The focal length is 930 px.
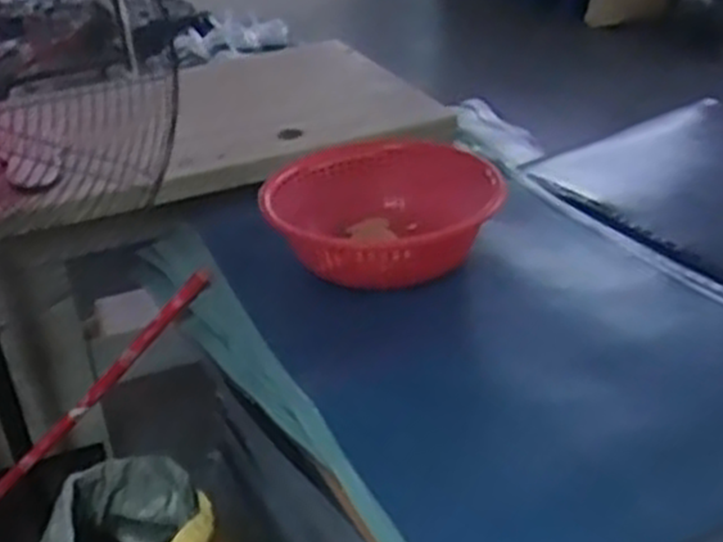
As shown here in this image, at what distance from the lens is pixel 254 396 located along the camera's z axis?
126.8 cm

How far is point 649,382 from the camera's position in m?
1.147

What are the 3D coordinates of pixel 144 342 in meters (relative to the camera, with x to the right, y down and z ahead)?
(-0.343, 0.113, 1.451)

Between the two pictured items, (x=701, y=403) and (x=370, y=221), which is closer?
(x=701, y=403)

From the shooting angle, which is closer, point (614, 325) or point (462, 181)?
point (614, 325)

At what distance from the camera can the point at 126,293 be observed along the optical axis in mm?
2072

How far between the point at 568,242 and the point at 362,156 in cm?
35.9

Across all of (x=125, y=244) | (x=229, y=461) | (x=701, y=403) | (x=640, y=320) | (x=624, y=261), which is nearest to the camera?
(x=701, y=403)

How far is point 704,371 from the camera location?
3.764ft

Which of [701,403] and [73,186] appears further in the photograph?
[73,186]

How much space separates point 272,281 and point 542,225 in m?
0.437

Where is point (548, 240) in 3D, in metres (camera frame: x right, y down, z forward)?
(0.287, -0.046, 1.443)

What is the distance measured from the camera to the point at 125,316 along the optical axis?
2.105 metres

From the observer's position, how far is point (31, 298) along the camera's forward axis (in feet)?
6.083

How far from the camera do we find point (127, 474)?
50.61 inches

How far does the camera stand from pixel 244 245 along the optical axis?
1.543 meters

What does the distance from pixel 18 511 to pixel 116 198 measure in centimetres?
72.8

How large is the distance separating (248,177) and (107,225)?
29.0 cm

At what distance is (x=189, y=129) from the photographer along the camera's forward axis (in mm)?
2793

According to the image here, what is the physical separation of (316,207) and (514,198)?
34.5 cm

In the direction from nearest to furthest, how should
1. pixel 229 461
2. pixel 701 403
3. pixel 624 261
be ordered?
pixel 701 403
pixel 624 261
pixel 229 461

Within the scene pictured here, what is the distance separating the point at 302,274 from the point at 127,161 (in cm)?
33.5

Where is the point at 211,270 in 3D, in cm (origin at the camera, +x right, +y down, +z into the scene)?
(-23.9, -0.1, 147.0)
